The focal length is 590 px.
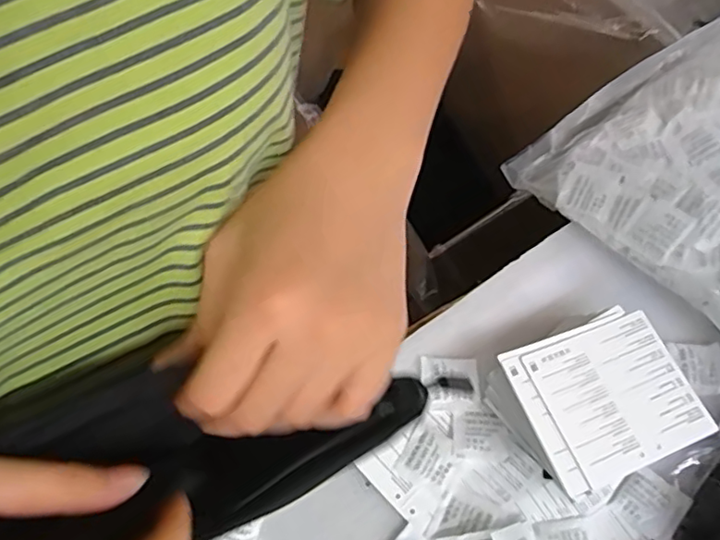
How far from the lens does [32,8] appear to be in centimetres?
16.5

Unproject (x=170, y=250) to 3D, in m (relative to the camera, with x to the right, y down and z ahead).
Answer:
(-0.074, -0.008, 0.231)

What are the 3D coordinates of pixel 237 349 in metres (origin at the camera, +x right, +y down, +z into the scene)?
(-0.042, 0.027, 0.202)

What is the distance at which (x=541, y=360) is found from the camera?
0.385 meters

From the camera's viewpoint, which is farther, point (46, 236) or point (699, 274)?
point (699, 274)

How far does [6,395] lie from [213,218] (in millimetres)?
111

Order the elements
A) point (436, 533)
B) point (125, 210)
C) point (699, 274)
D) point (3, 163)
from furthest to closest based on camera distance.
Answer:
point (699, 274) → point (436, 533) → point (125, 210) → point (3, 163)

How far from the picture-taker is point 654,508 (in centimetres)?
38.6

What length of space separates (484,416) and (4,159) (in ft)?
1.077

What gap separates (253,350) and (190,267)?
5.6 cm

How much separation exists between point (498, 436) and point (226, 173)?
27.6 centimetres

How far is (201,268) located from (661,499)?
0.342m

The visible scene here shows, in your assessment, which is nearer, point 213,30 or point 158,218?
point 213,30

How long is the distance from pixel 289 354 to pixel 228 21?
11.2cm

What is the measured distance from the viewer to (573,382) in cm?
38.0

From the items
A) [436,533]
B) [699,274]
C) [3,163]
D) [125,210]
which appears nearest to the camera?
[3,163]

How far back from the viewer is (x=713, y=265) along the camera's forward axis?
41.6 cm

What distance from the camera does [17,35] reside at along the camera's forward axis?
166 mm

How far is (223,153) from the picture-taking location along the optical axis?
20.9 cm

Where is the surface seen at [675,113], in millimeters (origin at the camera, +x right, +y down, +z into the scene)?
(254, -126, 478)

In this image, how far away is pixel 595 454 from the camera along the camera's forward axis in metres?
0.359

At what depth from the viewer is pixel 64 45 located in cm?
17.1

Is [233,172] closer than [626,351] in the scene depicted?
Yes
